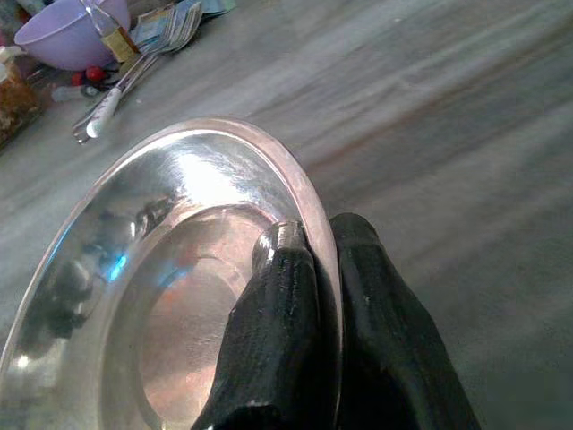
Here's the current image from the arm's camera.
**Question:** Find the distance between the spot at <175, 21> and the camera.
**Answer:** About 14 inches.

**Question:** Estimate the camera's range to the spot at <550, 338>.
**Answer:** About 4 inches.

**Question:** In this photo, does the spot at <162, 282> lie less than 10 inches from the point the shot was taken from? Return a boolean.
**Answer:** True

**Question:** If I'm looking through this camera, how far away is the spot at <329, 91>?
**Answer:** About 8 inches.

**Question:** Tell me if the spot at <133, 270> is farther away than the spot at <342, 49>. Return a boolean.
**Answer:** False

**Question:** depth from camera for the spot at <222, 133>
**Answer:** About 5 inches.

